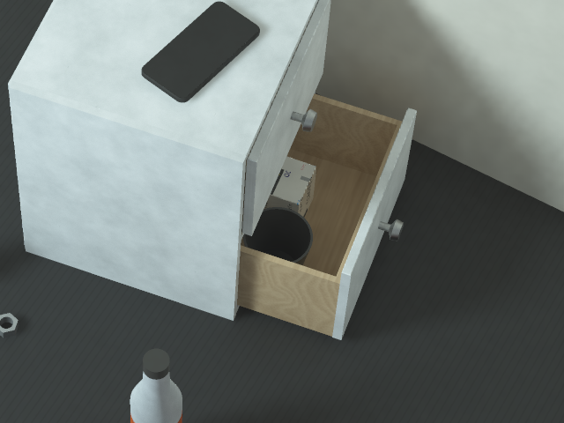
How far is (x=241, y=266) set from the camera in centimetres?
249.2

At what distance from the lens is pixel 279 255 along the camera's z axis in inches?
102.56

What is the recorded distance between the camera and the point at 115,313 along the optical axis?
2566 mm

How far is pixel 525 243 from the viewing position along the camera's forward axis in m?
2.65

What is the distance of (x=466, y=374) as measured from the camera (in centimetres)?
254.3

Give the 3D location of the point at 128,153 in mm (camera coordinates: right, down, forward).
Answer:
(-176, -66, 2344)

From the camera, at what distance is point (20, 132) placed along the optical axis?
2387 mm

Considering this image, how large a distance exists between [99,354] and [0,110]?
1.305ft

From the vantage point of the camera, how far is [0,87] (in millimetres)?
2749

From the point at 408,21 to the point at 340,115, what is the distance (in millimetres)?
151

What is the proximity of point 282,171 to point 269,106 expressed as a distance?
270 millimetres

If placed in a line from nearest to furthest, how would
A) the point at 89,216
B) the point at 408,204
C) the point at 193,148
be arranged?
the point at 193,148 < the point at 89,216 < the point at 408,204

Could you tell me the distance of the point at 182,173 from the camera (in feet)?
7.67

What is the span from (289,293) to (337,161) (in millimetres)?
256

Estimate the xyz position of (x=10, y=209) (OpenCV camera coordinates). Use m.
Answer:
(-0.351, -0.003, 2.643)

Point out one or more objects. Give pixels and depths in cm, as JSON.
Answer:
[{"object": "nut", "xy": [11, 330], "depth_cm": 253.0}, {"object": "bottle", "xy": [156, 392], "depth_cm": 229.8}]

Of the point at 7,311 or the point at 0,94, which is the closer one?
the point at 7,311

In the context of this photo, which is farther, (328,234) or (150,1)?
(328,234)
